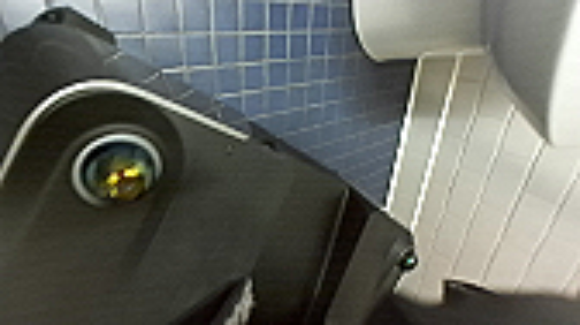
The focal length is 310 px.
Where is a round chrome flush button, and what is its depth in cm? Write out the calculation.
Location: (119, 167)
Endpoints: (117, 136), (117, 202)
Span in pixels = 202 − 136 = 66 px
Physical span ≈ 4.4 cm
Depth = focal length × physical span / span in pixels = 310 × 4.4 / 66 = 20.7 cm
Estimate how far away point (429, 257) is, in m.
0.90
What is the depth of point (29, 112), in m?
0.18
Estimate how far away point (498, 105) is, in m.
0.73
